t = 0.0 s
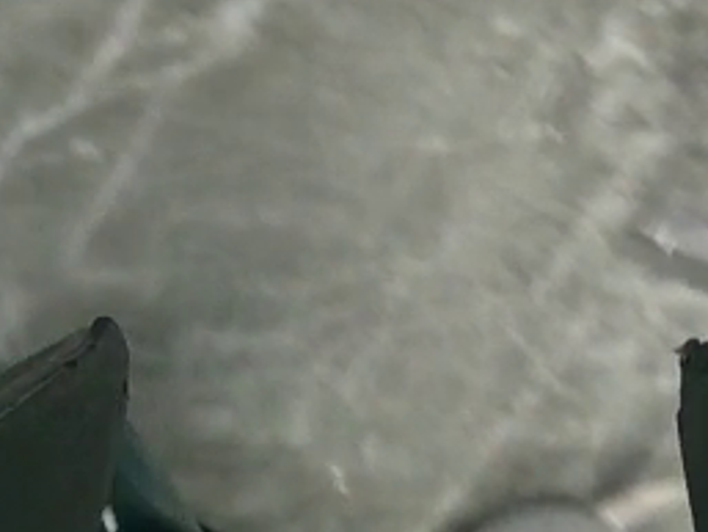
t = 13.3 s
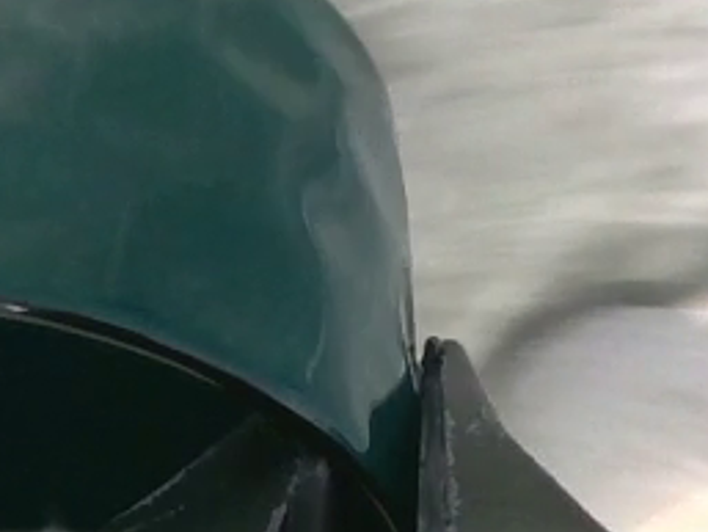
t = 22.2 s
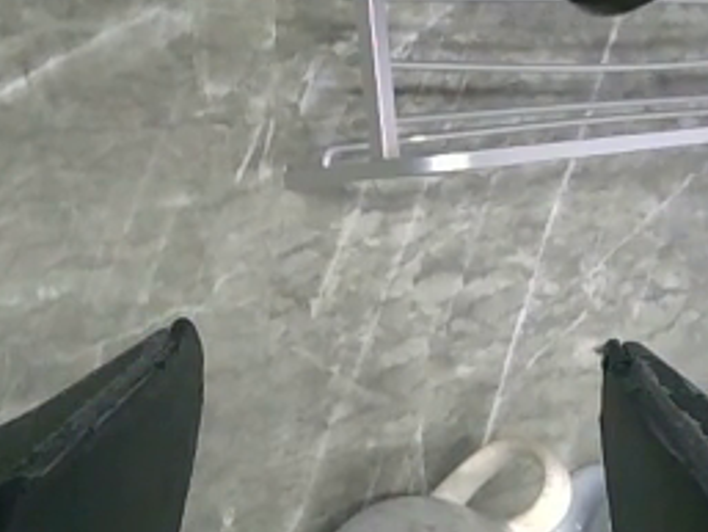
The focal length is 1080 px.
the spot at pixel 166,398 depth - 13.5 centimetres
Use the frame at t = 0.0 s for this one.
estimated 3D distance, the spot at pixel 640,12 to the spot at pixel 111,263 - 19.6 centimetres
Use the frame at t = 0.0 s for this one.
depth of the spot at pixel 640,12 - 36.6 centimetres
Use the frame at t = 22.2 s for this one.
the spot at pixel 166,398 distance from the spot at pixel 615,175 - 43.5 centimetres
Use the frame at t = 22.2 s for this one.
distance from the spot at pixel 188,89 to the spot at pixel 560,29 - 19.6 centimetres
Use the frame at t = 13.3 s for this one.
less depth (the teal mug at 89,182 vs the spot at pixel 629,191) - the teal mug at 89,182
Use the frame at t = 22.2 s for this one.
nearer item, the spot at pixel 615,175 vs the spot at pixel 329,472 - the spot at pixel 329,472
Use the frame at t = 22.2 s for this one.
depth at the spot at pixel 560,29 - 51.2 centimetres
